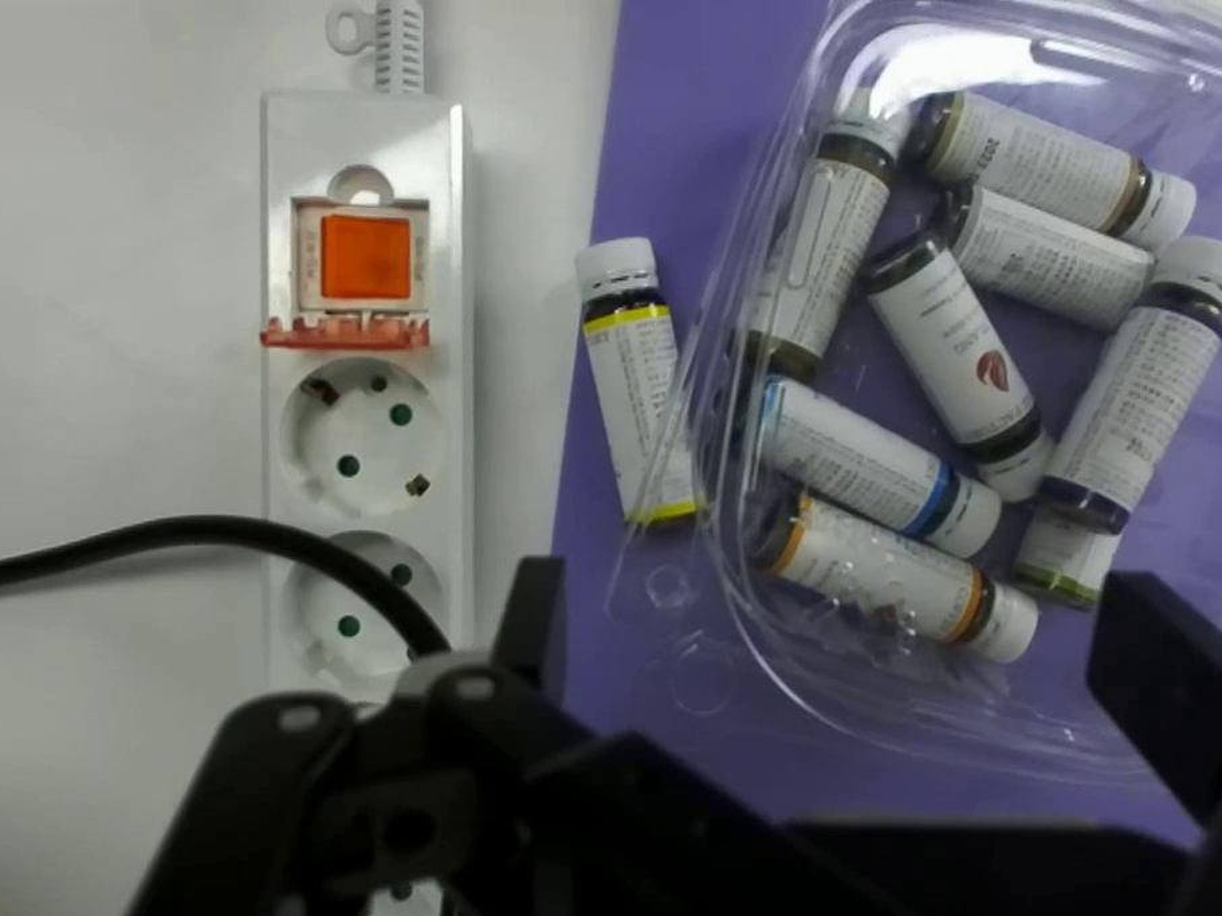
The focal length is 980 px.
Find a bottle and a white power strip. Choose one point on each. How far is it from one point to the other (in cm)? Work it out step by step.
Bottle: at (1160, 350), depth ≈ 25.0 cm
White power strip: at (368, 212), depth ≈ 24.3 cm
Gap across the image ≈ 20.2 cm
Depth gap = 25.0 - 24.3 = 0.7 cm
Distance = √(gap across the image² + depth gap²) = √(20.2² + 0.7²) = 20.2 cm
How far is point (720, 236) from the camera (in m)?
0.28
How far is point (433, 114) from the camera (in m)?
0.24
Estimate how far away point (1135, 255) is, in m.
0.27
